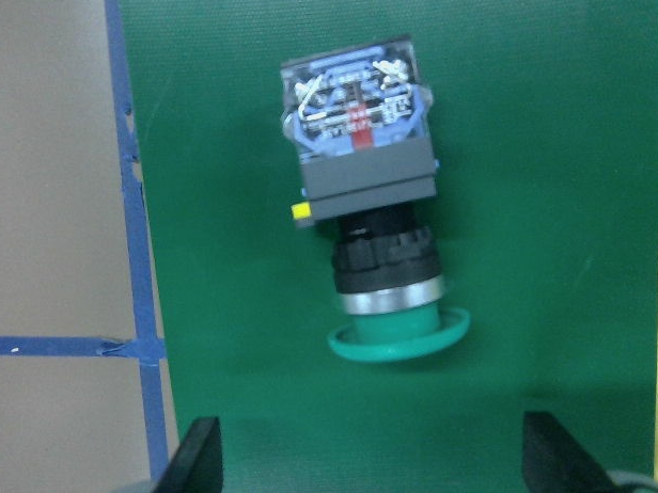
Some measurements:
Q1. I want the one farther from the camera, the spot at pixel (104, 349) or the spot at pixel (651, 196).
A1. Looks like the spot at pixel (104, 349).

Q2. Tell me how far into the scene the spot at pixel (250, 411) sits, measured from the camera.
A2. 15.9 centimeters from the camera.

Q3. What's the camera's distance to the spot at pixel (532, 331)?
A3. 14.5 centimeters or so.

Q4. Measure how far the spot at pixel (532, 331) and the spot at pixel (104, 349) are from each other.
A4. ~19.4 centimeters

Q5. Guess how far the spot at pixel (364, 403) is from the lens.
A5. Somewhere near 15.5 centimeters.

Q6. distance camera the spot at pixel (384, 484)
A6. The camera is 15.8 centimeters from the spot at pixel (384, 484).

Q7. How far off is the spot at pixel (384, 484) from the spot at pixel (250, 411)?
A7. Around 4.9 centimeters, point to point.

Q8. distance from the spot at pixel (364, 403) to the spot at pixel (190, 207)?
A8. It comes to 8.1 centimeters.

